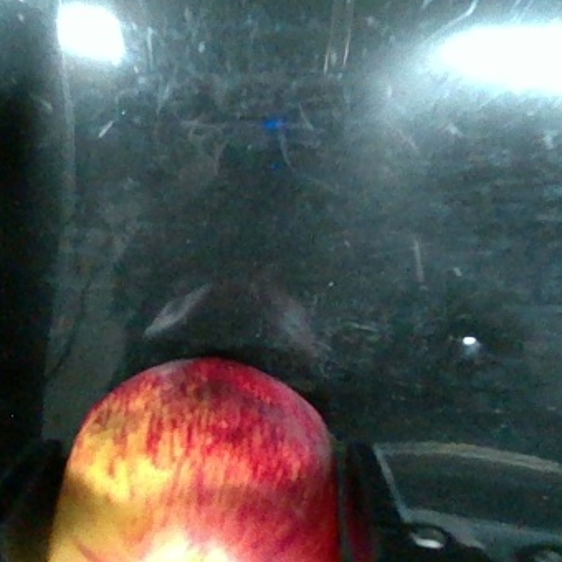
my fingertips and the apple @ (195, 531), less than 2 cm apart?
Answer:
no
